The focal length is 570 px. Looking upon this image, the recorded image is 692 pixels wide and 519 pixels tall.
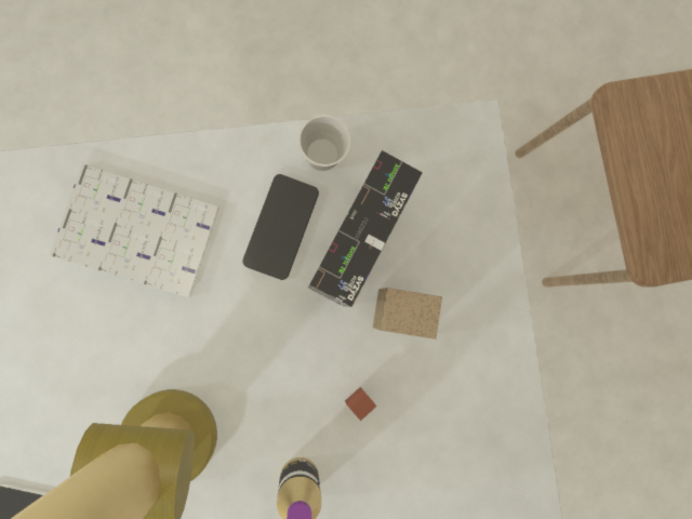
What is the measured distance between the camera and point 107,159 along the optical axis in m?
0.843

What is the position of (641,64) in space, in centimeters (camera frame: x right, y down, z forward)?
(88.5, -58.4, 169.7)

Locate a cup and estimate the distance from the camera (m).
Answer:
(323, 142), 0.868 m

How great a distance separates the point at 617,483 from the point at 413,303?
1.206m

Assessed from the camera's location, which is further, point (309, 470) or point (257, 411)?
point (257, 411)

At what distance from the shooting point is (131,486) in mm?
518

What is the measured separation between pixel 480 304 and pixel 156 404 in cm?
49.7

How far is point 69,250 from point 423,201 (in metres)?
0.526

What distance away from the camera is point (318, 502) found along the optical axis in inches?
28.22

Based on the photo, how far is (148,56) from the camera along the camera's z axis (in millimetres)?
1578

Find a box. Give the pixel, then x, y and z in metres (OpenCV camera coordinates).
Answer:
(407, 313), at (0.083, 0.073, 0.773)

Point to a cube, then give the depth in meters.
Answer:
[360, 403], 0.815 meters

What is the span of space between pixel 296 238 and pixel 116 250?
0.261 metres

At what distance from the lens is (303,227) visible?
2.792 feet

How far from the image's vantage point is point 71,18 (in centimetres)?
156.8

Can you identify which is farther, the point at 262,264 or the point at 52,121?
the point at 52,121

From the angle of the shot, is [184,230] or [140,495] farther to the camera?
[184,230]

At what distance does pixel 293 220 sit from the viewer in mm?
851

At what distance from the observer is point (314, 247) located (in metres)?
0.859

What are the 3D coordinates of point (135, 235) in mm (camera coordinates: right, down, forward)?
(-306, -35, 825)
